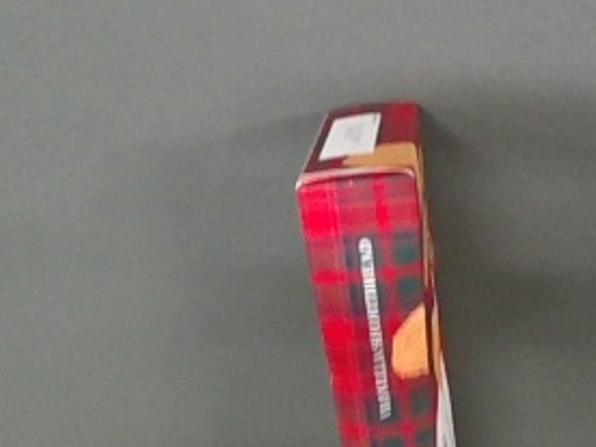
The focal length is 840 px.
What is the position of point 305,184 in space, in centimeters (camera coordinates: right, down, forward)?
(0.3, -1.3, 29.0)

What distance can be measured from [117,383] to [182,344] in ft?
0.13

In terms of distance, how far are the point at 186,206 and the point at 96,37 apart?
0.279 ft

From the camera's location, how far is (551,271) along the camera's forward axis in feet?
1.29

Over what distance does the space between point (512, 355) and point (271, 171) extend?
0.493ft

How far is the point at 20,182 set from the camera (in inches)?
16.09

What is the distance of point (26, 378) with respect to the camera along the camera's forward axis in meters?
0.45

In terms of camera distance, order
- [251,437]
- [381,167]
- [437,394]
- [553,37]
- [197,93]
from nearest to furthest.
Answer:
[381,167] < [437,394] < [553,37] < [197,93] < [251,437]

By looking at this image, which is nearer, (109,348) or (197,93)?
(197,93)

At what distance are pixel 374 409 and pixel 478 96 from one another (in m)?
0.15

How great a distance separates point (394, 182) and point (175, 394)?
208mm

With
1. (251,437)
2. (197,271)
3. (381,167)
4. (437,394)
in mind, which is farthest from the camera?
(251,437)

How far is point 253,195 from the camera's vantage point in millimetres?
397

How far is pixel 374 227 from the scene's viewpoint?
28.9cm

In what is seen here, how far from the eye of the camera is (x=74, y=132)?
39.7 centimetres

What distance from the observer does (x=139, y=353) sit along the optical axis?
1.425 ft

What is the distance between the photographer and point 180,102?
38.5cm

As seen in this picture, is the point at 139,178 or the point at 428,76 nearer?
the point at 428,76

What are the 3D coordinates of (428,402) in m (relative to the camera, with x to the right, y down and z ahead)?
(0.050, 0.068, 0.317)

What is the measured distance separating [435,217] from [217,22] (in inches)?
5.19

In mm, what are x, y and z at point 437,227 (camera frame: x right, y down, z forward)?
(66, 2, 392)

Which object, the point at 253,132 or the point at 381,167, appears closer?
the point at 381,167

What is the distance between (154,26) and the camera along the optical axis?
374 mm
